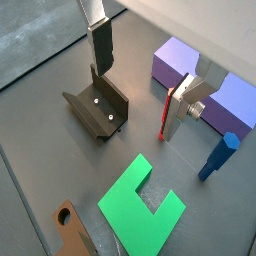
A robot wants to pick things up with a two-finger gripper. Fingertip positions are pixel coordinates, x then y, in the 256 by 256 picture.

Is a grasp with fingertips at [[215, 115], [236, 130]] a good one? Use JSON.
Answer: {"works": false, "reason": "misses"}

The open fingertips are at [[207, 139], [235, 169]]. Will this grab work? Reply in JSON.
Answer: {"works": true}

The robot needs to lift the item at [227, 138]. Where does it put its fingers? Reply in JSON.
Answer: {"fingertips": [[209, 141], [233, 167]]}

